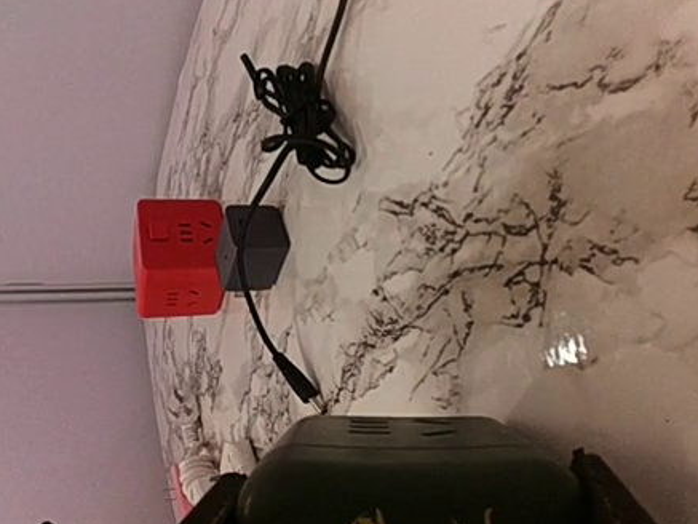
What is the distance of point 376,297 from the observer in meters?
0.188

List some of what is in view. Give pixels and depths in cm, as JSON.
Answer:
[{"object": "red cube", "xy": [178, 259], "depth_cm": 33.8}, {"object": "dark green box", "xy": [406, 513], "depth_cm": 7.5}]

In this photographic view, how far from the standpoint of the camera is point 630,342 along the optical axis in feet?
0.322

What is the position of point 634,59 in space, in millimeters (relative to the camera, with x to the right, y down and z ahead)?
(56, -39, 92)

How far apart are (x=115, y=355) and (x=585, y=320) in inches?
39.37

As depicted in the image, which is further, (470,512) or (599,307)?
(599,307)

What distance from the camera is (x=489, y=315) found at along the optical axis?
0.446 ft

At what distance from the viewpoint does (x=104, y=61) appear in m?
0.516

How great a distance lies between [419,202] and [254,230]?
0.115 meters

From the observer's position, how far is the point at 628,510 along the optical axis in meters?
0.074

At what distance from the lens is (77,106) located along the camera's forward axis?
0.563 m

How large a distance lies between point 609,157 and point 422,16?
0.083 metres

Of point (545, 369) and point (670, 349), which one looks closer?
point (670, 349)

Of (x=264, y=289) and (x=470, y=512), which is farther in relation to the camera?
(x=264, y=289)

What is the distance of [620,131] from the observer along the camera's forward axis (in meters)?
0.097

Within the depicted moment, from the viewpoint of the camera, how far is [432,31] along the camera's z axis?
152mm

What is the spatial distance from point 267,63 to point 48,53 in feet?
1.145

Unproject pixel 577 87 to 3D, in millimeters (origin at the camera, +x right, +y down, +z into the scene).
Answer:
(48, -37, 106)
